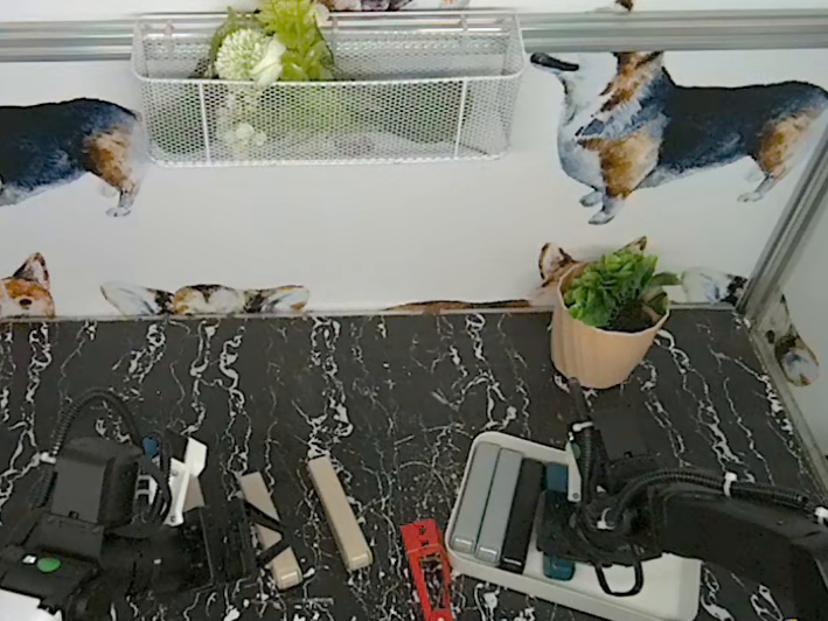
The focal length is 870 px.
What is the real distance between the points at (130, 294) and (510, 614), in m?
0.69
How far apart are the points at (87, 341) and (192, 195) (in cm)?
25.7
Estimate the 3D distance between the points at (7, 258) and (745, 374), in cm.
101.3
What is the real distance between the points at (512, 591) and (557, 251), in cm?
49.9
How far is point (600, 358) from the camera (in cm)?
109.4
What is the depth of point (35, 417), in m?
1.14
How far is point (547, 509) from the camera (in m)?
0.91
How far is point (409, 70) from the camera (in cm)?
95.7
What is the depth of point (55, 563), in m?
0.62
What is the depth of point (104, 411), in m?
1.14
